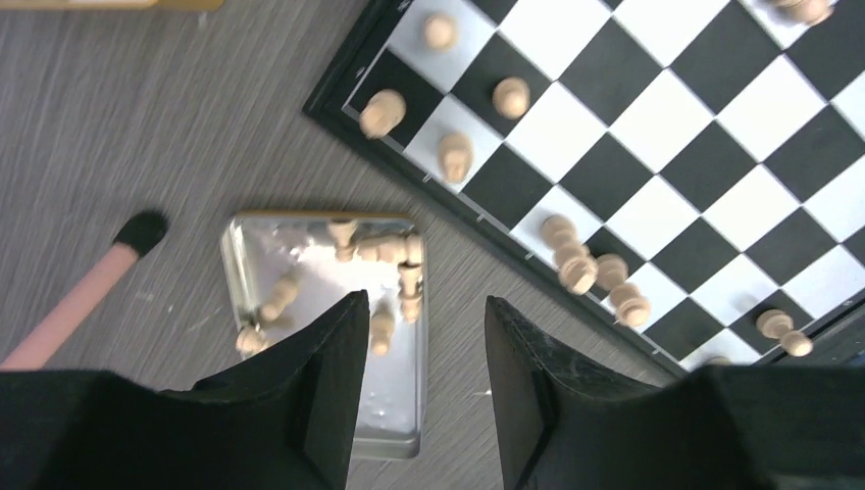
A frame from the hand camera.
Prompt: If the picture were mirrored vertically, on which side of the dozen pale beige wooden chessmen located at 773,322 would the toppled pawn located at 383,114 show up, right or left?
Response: left

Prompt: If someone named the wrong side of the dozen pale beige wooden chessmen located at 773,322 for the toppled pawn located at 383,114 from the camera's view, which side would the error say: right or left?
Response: right

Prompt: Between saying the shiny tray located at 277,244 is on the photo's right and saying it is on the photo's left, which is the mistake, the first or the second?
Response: the first

